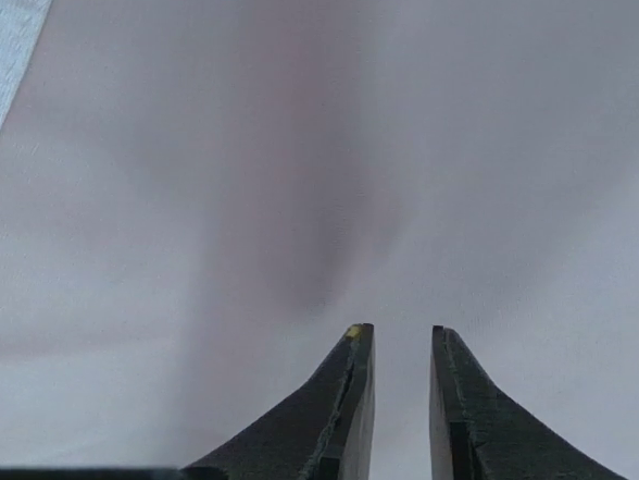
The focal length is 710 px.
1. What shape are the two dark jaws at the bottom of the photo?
They are wedge-like and taper to narrow tips.
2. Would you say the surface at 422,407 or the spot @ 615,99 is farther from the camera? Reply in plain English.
The surface at 422,407 is deeper.
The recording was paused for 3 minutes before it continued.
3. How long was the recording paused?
The recording was paused for 3 minutes.
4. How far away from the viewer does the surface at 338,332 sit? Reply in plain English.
It's roughly 183 millimetres from the lens.
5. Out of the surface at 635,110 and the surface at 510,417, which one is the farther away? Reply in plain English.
I think the surface at 635,110.
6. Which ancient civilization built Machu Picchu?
Machu Picchu was built by the Inca in the 15th century, so it is not truly ancient.
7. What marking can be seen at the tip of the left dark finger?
There is a small yellowish mark at its tip.
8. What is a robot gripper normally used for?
It is normally used for grasping and moving objects.
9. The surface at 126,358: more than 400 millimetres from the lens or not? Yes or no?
no
